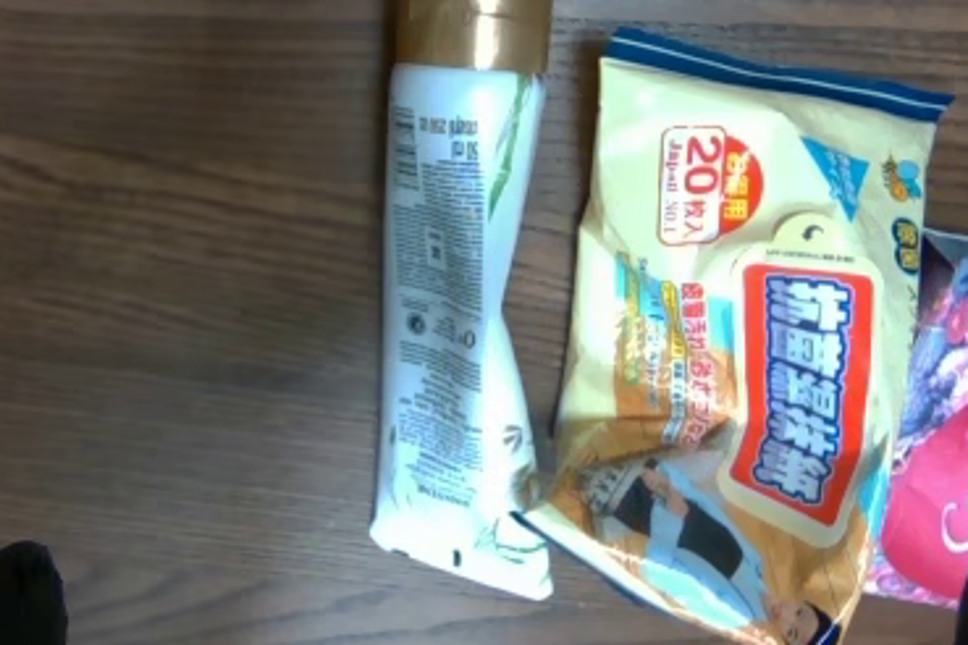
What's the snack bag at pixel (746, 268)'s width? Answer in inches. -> 4.4 inches
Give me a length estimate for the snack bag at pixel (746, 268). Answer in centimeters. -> 18.4 centimeters
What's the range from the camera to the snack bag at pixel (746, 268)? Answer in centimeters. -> 28.2 centimeters
